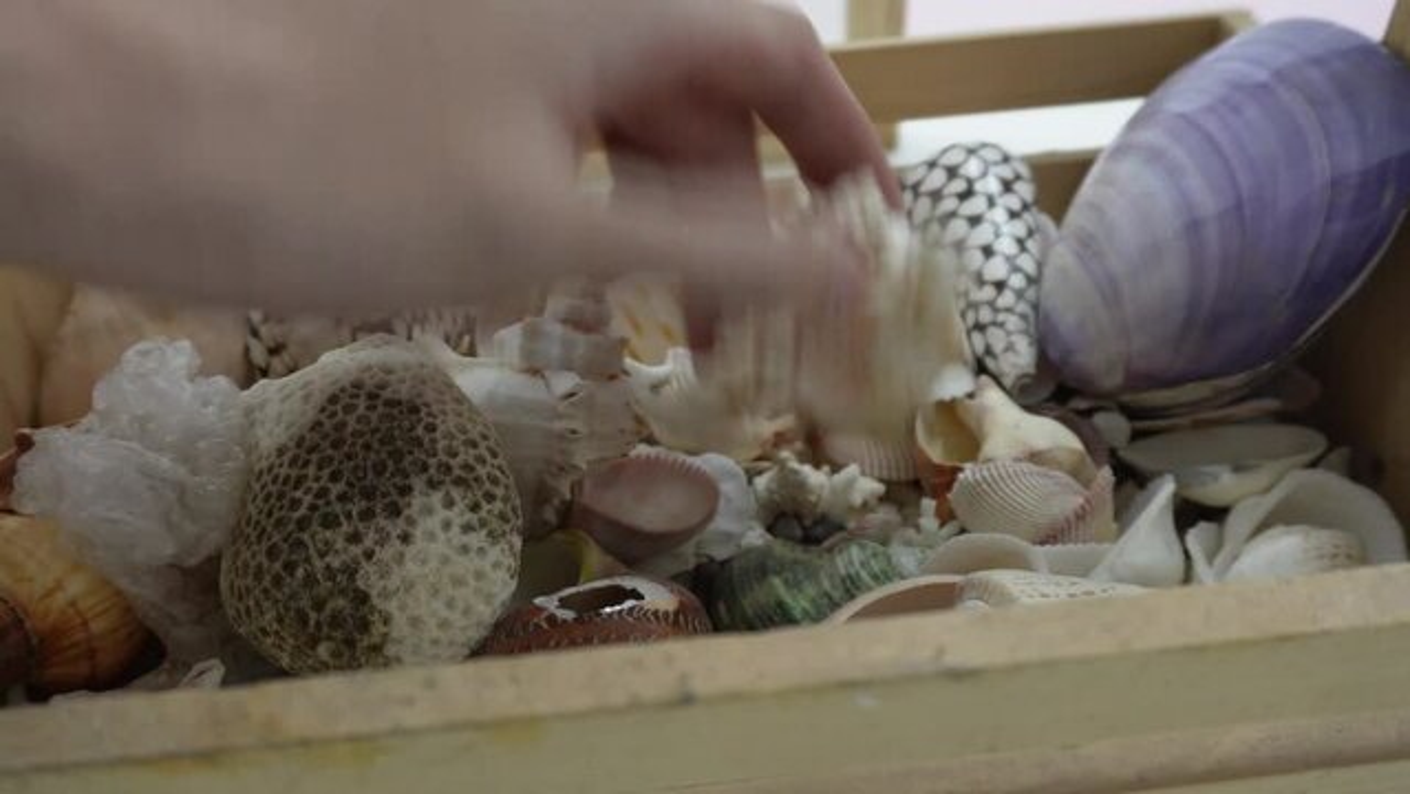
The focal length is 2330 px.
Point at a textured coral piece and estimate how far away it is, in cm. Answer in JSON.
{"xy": [371, 514], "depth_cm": 49.2}
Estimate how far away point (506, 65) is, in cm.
43.5
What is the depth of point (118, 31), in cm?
40.4
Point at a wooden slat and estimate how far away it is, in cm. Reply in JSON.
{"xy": [1007, 73], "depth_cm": 70.0}
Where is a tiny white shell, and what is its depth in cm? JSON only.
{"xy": [1225, 459], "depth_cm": 62.3}
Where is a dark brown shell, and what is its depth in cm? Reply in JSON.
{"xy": [601, 616], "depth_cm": 51.6}
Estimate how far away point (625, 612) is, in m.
0.52
